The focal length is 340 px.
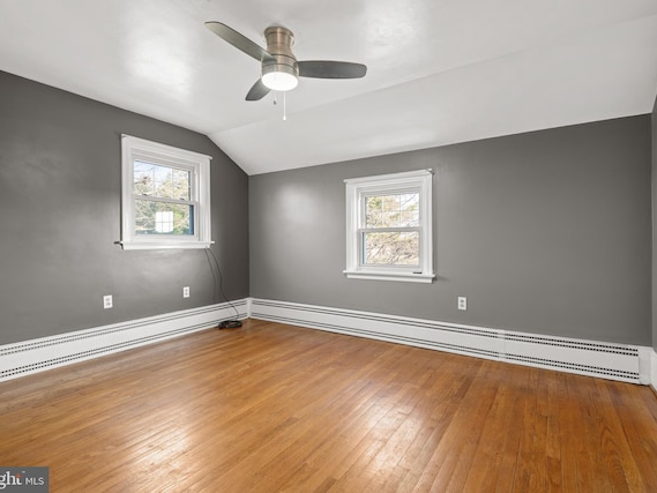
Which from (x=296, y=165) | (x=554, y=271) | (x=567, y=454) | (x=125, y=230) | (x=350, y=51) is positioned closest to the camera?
(x=567, y=454)

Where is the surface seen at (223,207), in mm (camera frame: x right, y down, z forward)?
(-1465, -551, 4827)

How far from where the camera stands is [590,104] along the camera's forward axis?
2762 millimetres

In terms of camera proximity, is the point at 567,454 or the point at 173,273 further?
the point at 173,273

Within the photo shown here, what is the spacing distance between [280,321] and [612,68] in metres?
4.41

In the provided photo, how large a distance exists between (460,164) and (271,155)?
2.42 metres

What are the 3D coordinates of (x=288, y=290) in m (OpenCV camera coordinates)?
(-0.57, 0.62, 4.85)

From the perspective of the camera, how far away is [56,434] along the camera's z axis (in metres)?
2.11

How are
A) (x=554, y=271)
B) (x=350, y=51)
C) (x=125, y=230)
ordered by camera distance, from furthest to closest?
(x=125, y=230), (x=554, y=271), (x=350, y=51)

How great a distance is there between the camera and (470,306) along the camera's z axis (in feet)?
11.4

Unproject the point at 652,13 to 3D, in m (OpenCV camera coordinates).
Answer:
(1.97, -1.42, 2.01)

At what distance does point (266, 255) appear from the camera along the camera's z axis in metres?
5.05

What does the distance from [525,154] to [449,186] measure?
75cm

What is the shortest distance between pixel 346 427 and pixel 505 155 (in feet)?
9.30

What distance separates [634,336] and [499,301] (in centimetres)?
103

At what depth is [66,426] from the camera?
220 centimetres

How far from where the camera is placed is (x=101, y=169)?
3559mm

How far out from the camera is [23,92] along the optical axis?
305 centimetres

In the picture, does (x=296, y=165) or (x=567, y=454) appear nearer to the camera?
(x=567, y=454)

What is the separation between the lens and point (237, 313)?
5011 millimetres

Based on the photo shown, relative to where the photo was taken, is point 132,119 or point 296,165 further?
point 296,165

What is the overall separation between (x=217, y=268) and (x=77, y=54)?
276 centimetres

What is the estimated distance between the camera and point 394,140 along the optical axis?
376 centimetres
